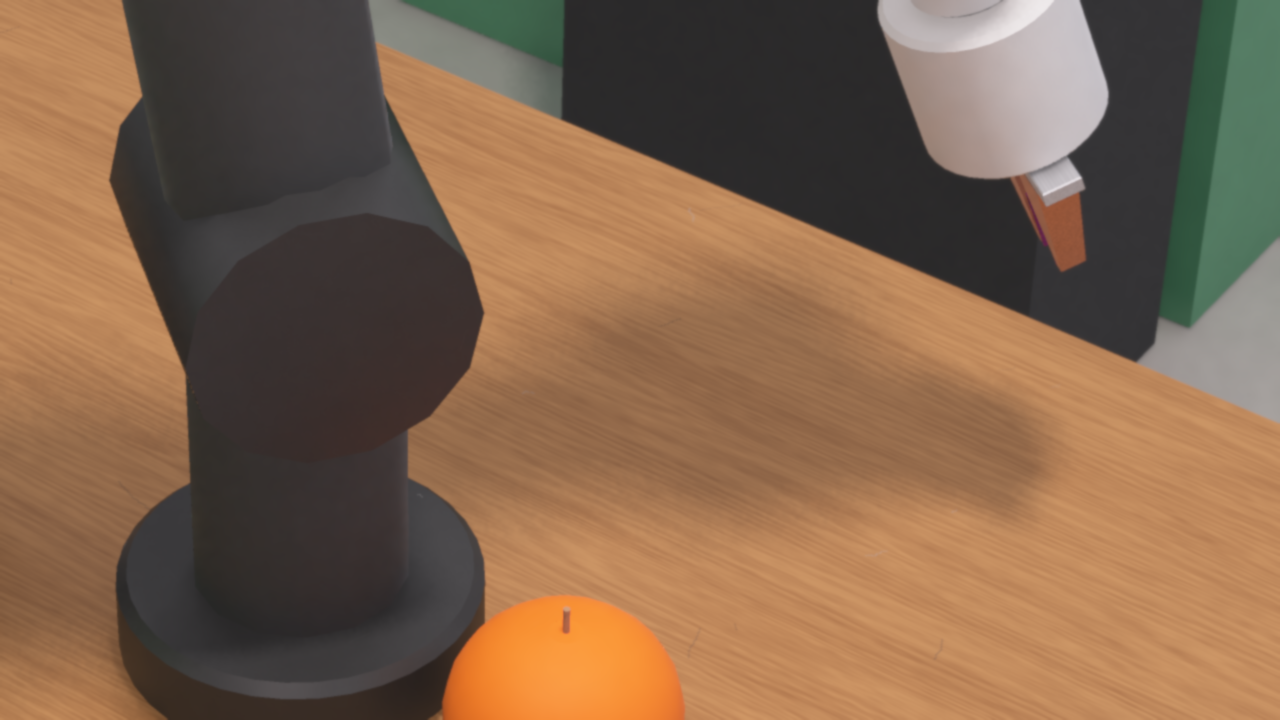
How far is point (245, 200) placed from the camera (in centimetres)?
132.5

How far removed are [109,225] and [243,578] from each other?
0.300 metres

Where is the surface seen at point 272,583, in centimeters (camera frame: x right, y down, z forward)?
(-12.8, 7.8, 142.9)

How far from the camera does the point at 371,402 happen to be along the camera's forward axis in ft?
4.482

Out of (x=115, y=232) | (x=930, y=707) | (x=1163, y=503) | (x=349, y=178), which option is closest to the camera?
(x=349, y=178)

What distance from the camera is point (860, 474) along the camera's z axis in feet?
5.181

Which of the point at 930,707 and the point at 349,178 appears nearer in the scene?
the point at 349,178

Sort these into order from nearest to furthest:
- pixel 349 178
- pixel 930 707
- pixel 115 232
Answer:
pixel 349 178 < pixel 930 707 < pixel 115 232

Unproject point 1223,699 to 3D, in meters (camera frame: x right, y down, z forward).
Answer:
(0.211, 0.123, 1.485)

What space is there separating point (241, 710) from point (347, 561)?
2.52 inches

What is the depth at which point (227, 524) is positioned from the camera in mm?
1421

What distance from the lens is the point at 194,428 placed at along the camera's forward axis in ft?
4.633

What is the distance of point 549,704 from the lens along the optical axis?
1.371 m

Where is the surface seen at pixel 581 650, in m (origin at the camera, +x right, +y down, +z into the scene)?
(-0.020, 0.098, 1.382)

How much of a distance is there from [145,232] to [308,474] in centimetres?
10.0

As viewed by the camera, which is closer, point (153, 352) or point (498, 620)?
point (498, 620)

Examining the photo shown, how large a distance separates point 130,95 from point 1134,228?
1415 mm

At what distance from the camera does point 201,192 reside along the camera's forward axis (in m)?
1.330

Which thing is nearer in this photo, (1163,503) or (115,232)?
(1163,503)

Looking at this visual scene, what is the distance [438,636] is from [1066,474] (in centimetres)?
27.8

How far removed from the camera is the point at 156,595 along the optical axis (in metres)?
1.458

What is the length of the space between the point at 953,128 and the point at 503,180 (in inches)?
13.36

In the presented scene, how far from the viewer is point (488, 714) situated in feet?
4.522
